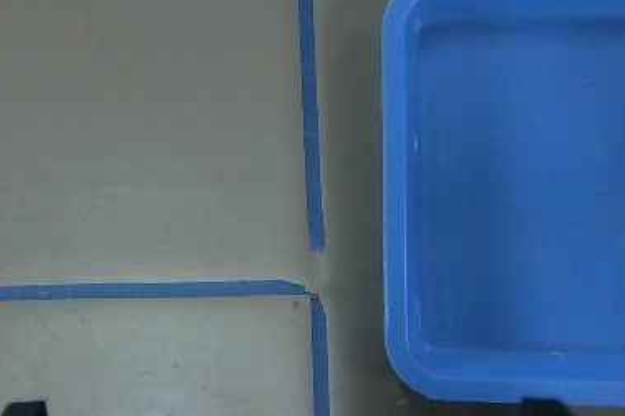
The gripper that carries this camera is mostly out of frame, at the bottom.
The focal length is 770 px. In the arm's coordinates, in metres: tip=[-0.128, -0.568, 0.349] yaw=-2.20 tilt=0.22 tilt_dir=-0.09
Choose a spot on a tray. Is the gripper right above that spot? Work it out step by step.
Tray: pixel (421, 229)
Spot straight below the gripper: (309, 262)
Error right in the image: about 0.074 m
Error up in the image: about 0.021 m
Image right, in the arm's axes = (cos(yaw), sin(yaw)) = (cos(-2.20), sin(-2.20)) = (-0.589, -0.808)
Image up, in the arm's axes = (-sin(yaw), cos(yaw)) = (0.808, -0.589)
Move = error right * image right + error up * image up = 0.074 * (-0.589, -0.808) + 0.021 * (0.808, -0.589) = (-0.027, -0.072) m
New position = tip + move = (-0.128, -0.568) + (-0.027, -0.072) = (-0.155, -0.640) m
Distance to move = sqrt((-0.027)^2 + (-0.072)^2) = 0.077 m
Lined up (within 0.02 m)? 0.077 >= 0.02, so no
